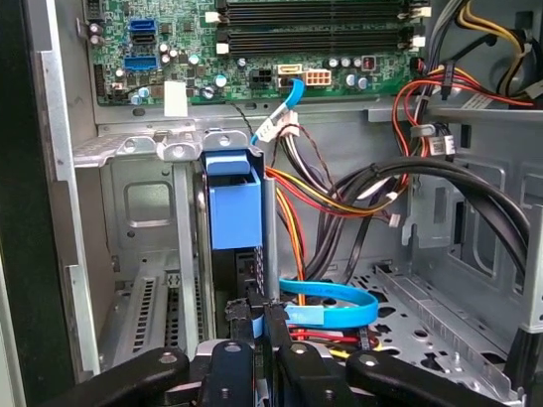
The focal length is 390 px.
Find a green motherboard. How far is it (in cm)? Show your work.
Pixel: (232, 14)
Endpoints: (86, 17), (414, 17)
Span in pixels = 414 - 86 = 328 px
True span: about 22.8 cm
Distance = focal length * true span / span in pixels = 390 * 22.8 / 328 = 27.1 cm
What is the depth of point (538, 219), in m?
0.17
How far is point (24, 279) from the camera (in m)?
0.14
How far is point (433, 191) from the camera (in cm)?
27.2
